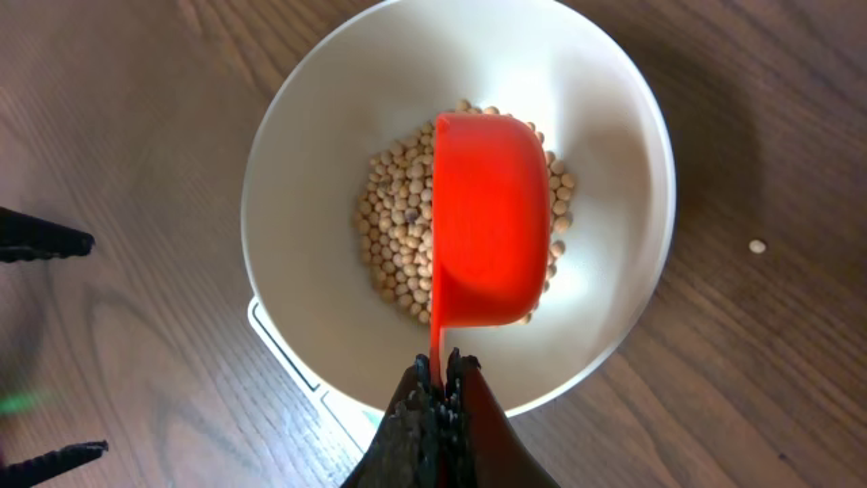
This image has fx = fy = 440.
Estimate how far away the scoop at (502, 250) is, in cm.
10.1
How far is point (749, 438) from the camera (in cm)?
21.1
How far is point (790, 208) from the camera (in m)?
0.22
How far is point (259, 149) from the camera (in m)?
0.19
